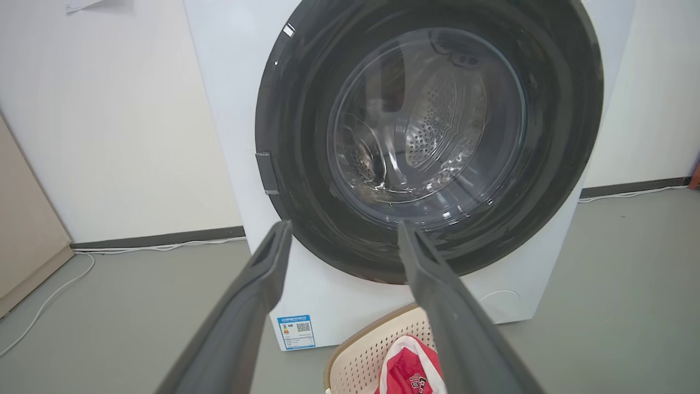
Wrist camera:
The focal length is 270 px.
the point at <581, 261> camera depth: 0.845 metres
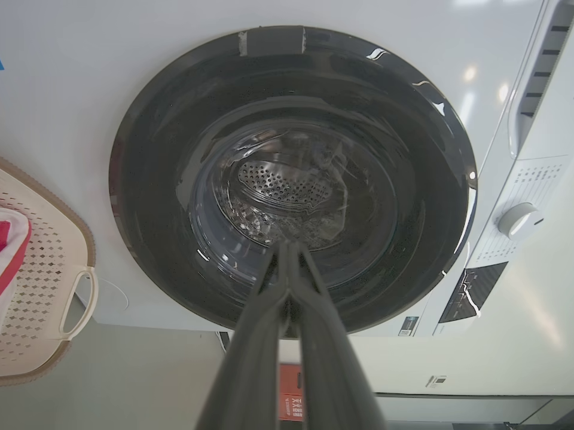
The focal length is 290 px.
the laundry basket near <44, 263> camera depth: 0.482 metres
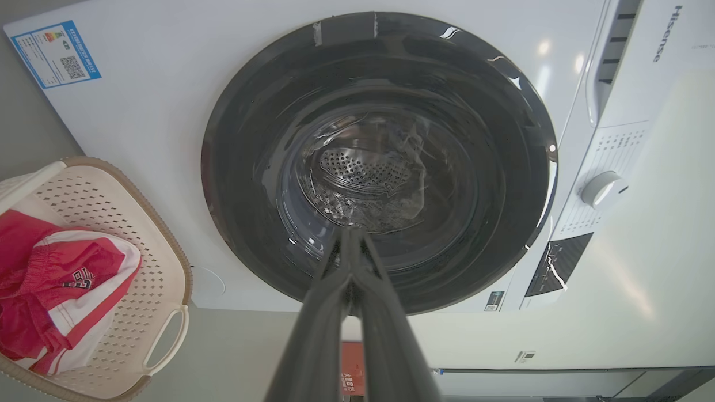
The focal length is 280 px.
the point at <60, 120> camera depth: 0.425 metres
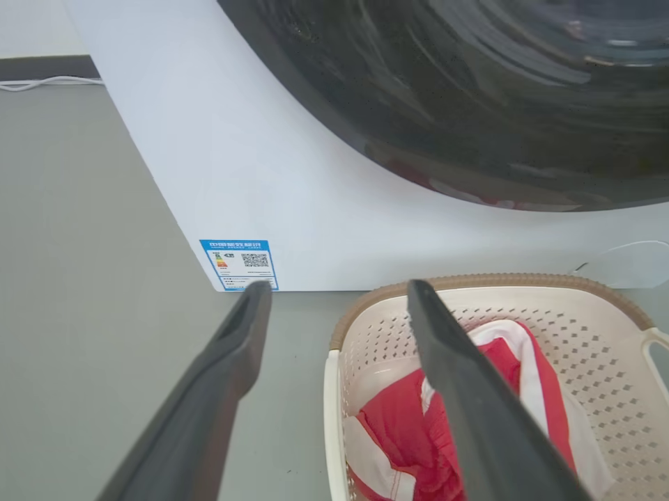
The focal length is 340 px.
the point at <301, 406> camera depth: 0.397 metres
